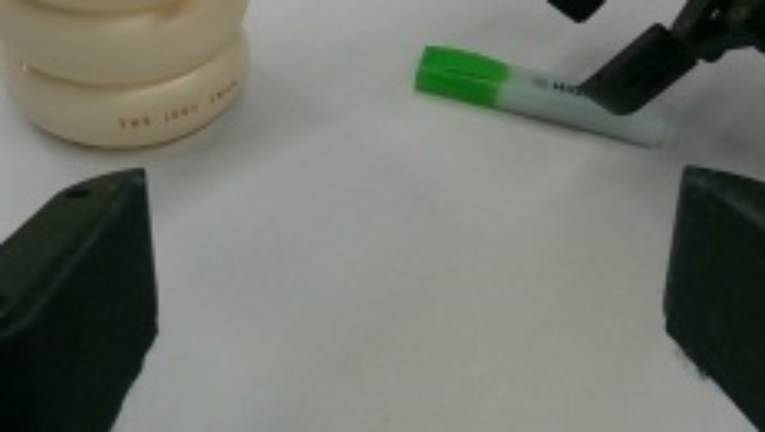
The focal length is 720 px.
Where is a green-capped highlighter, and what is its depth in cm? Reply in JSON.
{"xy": [459, 74], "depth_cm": 33.1}
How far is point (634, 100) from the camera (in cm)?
28.3
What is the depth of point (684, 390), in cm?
23.8
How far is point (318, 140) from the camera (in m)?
0.309
